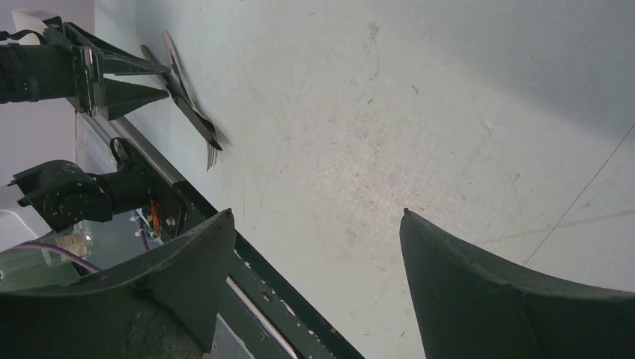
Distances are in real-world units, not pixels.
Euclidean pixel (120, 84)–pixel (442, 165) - 39.3 centimetres
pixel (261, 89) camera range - 32.7 centimetres
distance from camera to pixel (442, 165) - 23.3 centimetres
